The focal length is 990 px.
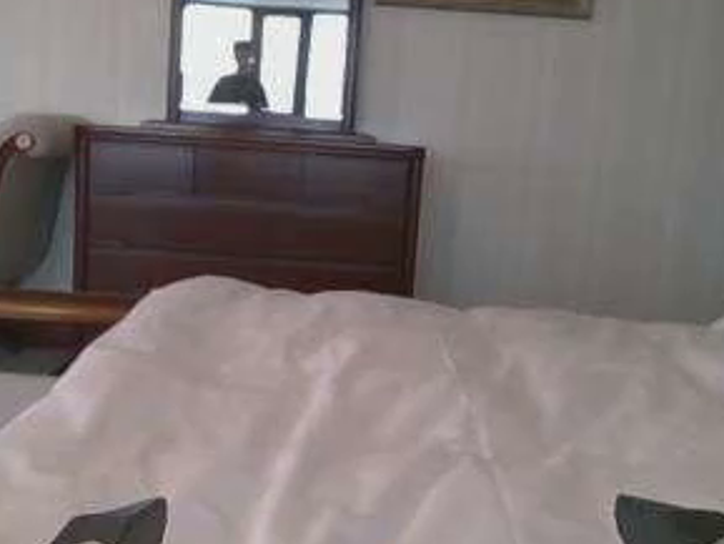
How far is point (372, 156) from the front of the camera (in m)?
3.282

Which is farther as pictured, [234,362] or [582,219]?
[582,219]

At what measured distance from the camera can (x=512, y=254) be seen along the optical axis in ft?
12.593

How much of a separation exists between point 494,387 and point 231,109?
2.648 m

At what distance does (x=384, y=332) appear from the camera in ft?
4.805

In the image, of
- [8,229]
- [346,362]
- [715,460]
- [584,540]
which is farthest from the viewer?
[8,229]

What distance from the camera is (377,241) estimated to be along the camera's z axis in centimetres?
332.1

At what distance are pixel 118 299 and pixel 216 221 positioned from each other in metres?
1.461

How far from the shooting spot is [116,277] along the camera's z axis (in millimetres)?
3319

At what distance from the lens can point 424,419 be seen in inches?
42.16

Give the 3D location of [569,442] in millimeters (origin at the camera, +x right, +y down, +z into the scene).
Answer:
(221, 182, 1057)

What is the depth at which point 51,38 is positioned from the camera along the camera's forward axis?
3.658 meters

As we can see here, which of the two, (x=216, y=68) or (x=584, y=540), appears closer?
(x=584, y=540)

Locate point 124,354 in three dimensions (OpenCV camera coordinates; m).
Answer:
(-0.296, 0.103, 1.222)

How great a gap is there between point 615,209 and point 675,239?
26.5cm

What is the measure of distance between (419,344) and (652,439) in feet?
1.300

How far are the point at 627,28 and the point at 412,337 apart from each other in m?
2.657

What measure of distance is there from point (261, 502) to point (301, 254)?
2517mm

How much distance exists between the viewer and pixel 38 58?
144.37 inches

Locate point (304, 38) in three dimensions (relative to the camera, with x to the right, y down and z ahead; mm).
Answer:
(-214, -857, 3660)

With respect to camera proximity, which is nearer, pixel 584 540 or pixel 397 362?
pixel 584 540

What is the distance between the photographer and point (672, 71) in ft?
12.315

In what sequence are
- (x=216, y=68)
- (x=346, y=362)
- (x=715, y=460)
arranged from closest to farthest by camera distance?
(x=715, y=460), (x=346, y=362), (x=216, y=68)
